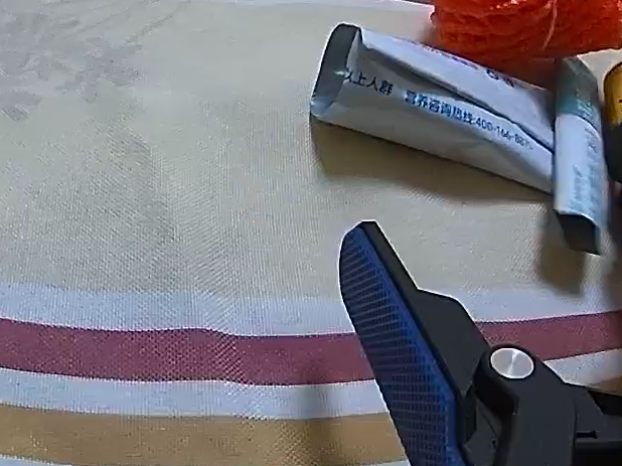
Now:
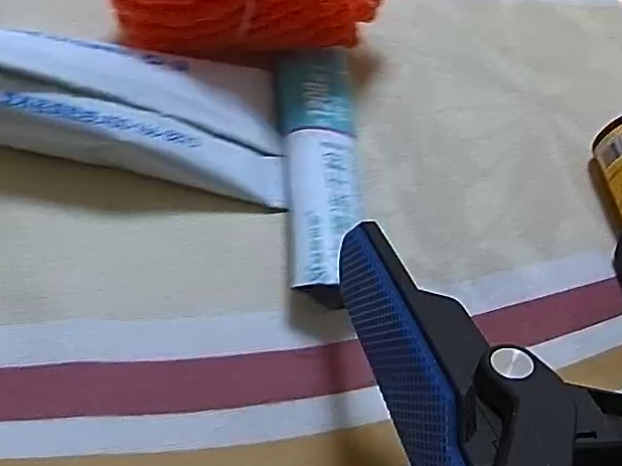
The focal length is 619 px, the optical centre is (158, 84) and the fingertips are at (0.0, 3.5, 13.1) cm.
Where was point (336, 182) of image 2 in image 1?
[594, 183]
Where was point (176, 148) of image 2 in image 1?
[518, 147]
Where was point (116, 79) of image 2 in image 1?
[479, 86]
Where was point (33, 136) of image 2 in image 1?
[416, 130]
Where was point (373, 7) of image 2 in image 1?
out of view
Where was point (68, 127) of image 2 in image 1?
[454, 125]
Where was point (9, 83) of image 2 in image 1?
[409, 83]
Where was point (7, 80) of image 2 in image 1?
[407, 80]
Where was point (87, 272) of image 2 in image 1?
[453, 249]
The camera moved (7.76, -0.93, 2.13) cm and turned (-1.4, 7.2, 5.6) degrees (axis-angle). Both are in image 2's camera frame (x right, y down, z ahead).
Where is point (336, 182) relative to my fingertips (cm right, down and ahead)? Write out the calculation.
Same point in image 1: (594, 183)
Lens distortion: too large to triangulate
Estimated depth ≈ 14.0 cm
Right of the camera ≈ 4.2 cm
Down from the camera ≈ 2.3 cm
Offset = (right, down, depth) - fingertips = (4.2, 2.3, 14.0) - (0.0, 3.5, 13.1) = (4.2, -1.2, 0.9) cm
Between the fingers? maybe
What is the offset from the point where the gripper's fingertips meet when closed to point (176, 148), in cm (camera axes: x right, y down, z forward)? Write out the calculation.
Same point in image 1: (518, 147)
Lens distortion: too large to triangulate
Estimated depth ≈ 14.1 cm
Right of the camera = (x - centre x) × depth / focal length = (176 - 158) × 14.1 / 619 = 0.4 cm
Down from the camera = (y - centre y) × depth / focal length = (148 - 84) × 14.1 / 619 = 1.5 cm
Offset = (right, down, depth) - fingertips = (0.4, 1.5, 14.1) - (0.0, 3.5, 13.1) = (0.4, -2.0, 1.0) cm
Between the fingers? no
